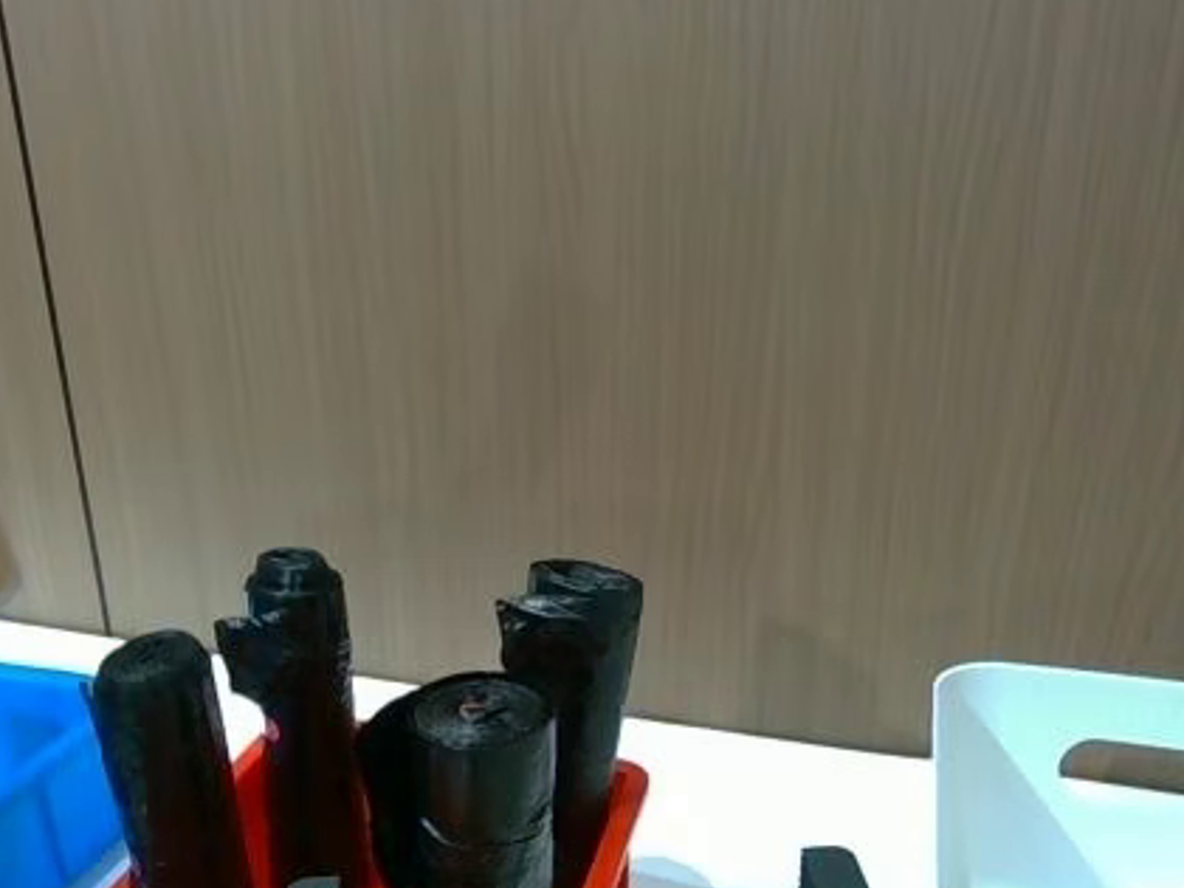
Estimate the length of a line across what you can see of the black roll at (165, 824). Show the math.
Real size ≈ 3.8 cm
Endpoints: (124, 831), (238, 813)
Size in the image = √((238 − 124)² + (831 − 813)²) = 115 px
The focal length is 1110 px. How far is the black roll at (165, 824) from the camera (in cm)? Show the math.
Distance = focal length × real size ÷ size in the image = 1110 × 3.8 ÷ 115 = 36.7 cm
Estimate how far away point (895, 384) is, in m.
0.546
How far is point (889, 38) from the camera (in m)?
0.493
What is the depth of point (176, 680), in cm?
36.2
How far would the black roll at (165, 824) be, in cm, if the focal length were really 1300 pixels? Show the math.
Distance = focal length × real size ÷ size in the image = 1300 × 3.8 ÷ 115 = 43.0 cm
